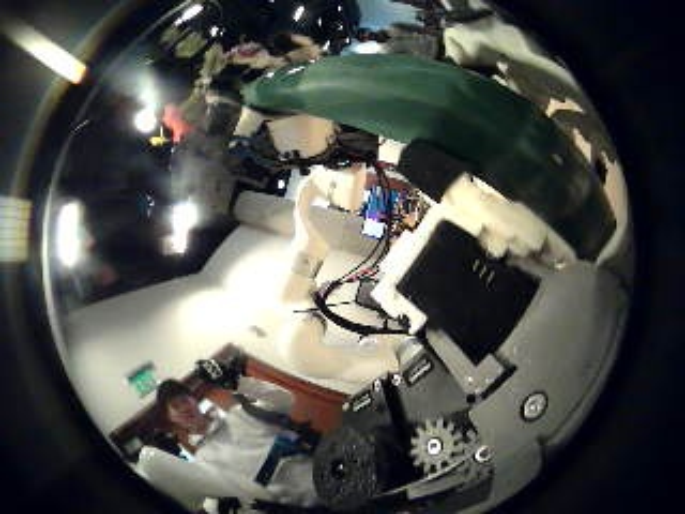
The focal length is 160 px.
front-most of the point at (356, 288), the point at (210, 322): the point at (210, 322)
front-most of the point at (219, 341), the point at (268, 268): the point at (219, 341)
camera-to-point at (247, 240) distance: 2.84 m
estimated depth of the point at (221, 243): 2.74 m
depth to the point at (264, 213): 2.66 m
